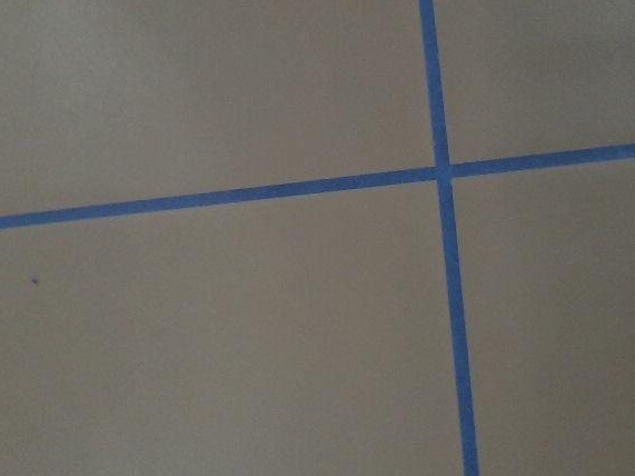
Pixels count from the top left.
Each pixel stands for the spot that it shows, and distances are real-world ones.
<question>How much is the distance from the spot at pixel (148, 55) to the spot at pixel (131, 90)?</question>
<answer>3.0 cm</answer>
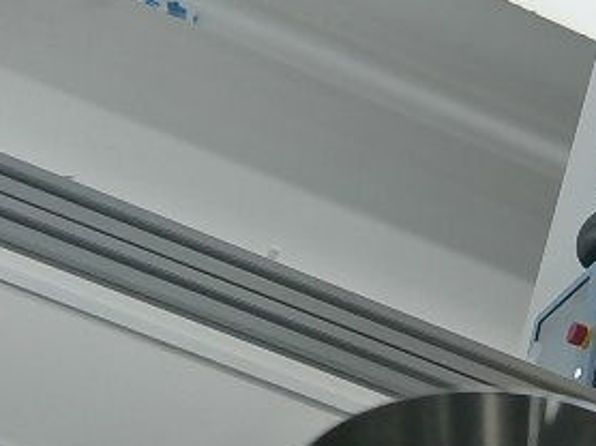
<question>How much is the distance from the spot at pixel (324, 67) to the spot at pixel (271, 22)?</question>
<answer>18.6 cm</answer>
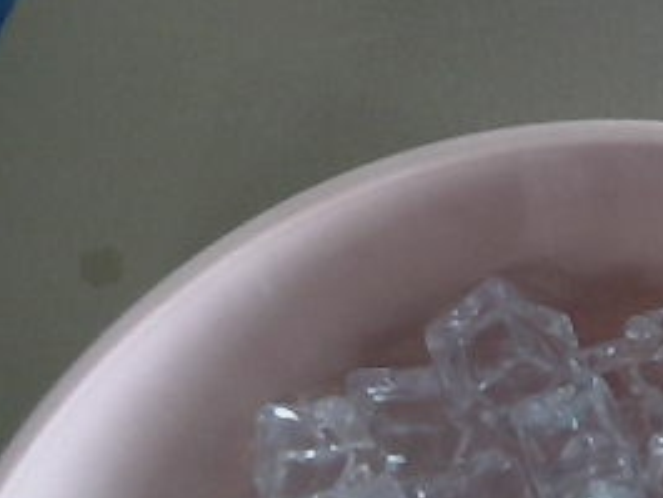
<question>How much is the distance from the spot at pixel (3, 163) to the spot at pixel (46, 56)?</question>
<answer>2.7 cm</answer>
